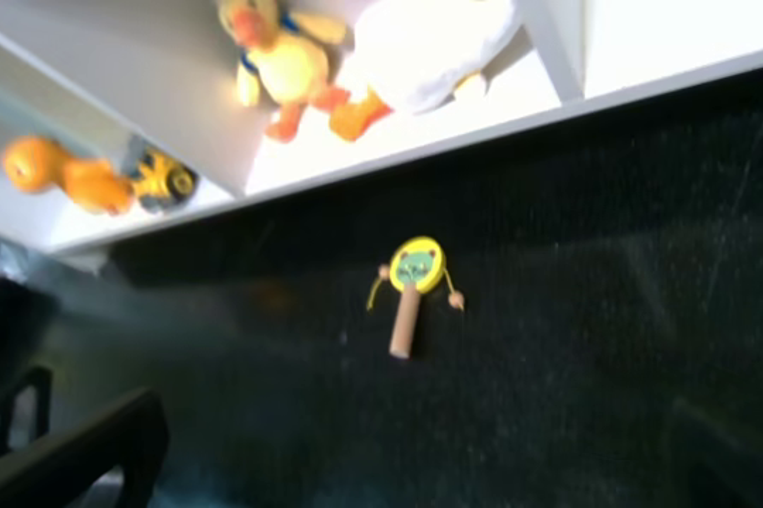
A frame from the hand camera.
**gripper axis vs the white plush duck @ 426,50: inside 0.043 metres? Write 1 for yes and 0 for no.**
0

**Identify the one nearer the gripper fingertips: the wooden stick @ 411,295 or the yellow plush duck @ 284,64.**
wooden stick

**What's the approach-axis offset to the white plush duck @ 426,50 from the fingertips? (in m) Leave out the unit.**
0.240

